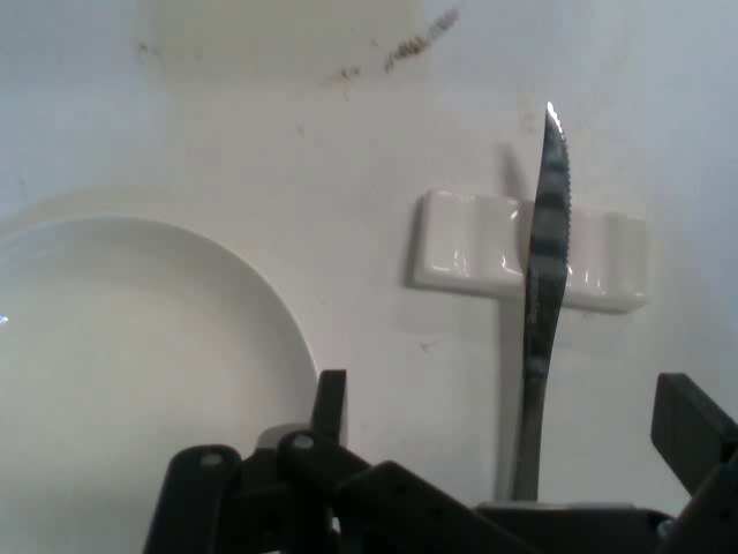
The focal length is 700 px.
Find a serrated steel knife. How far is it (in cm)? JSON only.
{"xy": [542, 300], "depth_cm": 29.4}
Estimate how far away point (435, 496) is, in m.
0.106
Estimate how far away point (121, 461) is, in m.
0.283
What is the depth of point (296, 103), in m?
0.321
